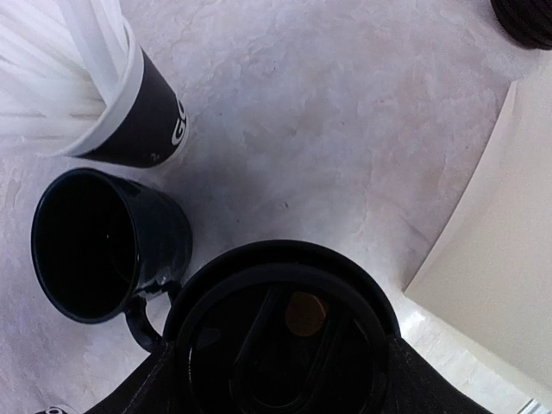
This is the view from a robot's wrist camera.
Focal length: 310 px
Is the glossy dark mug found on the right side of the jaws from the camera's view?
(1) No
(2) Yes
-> (1) No
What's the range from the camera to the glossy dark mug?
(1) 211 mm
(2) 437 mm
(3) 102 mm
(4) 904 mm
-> (1) 211 mm
